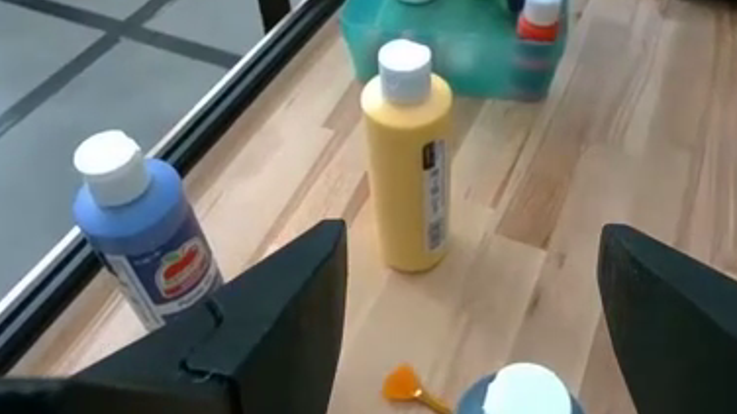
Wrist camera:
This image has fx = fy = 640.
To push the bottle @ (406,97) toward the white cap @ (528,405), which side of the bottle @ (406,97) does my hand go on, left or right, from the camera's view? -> left
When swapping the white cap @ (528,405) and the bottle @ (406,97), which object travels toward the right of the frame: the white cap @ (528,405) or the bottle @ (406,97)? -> the bottle
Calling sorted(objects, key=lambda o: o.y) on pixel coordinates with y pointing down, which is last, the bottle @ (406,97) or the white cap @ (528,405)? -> the white cap
